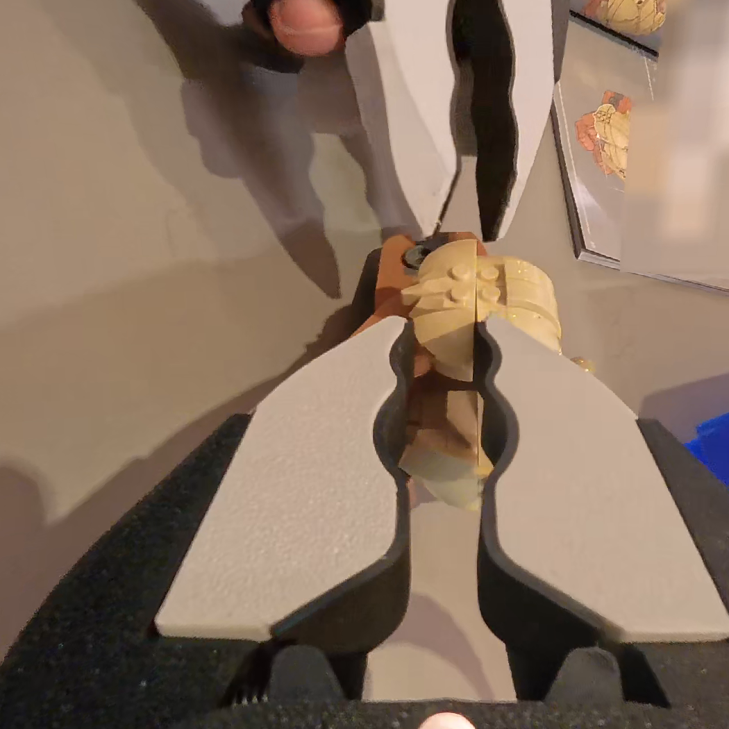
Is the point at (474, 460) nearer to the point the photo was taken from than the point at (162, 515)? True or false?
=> false
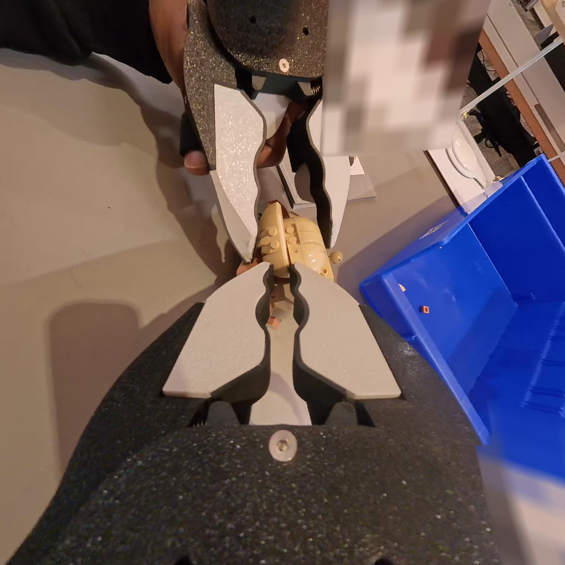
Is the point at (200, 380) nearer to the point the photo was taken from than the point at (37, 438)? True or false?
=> true
